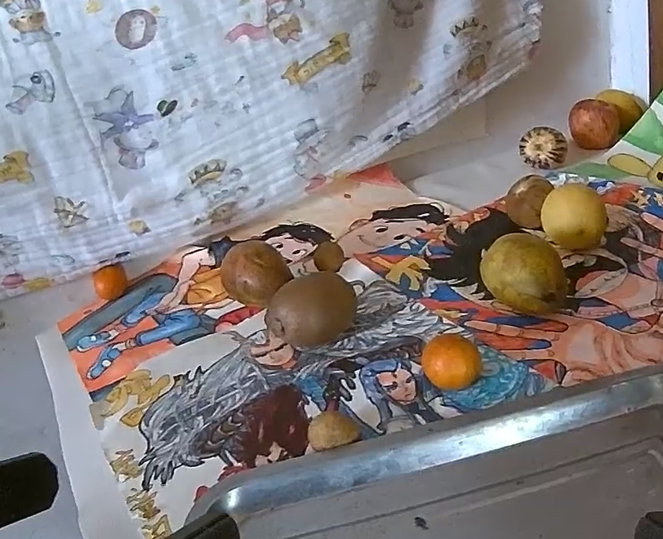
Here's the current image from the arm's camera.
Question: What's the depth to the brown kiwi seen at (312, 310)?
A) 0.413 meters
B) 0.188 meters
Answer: A)

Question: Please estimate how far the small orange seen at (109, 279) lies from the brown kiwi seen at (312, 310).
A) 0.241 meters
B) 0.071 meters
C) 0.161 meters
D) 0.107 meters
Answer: A)

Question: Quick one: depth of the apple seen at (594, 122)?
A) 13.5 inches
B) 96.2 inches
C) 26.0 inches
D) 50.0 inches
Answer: C)

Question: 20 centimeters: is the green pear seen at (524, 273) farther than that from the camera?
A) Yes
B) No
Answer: A)

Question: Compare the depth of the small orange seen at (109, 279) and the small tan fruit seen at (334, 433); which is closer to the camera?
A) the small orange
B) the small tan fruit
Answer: B)

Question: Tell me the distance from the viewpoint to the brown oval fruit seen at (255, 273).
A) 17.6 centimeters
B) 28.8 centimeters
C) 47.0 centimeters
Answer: C)

